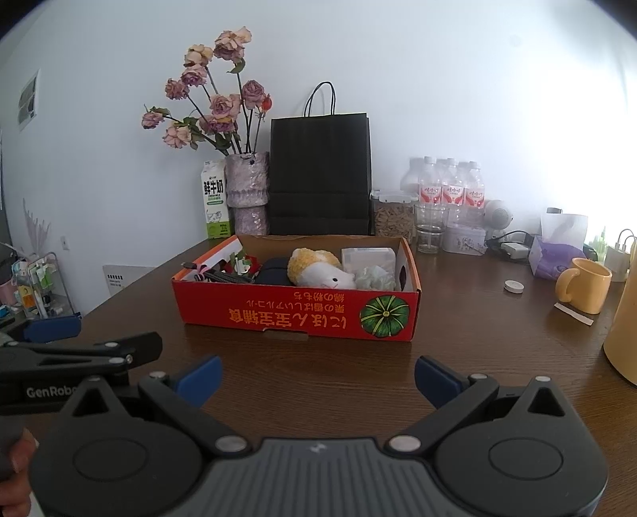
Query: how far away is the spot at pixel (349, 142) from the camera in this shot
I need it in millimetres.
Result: 646 millimeters
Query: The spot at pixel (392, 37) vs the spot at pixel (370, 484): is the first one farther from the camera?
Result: Yep
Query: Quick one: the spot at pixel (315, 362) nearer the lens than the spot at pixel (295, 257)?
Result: Yep
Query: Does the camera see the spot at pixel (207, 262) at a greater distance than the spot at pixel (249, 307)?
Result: Yep
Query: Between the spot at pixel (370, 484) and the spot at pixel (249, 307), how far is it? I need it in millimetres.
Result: 343 millimeters
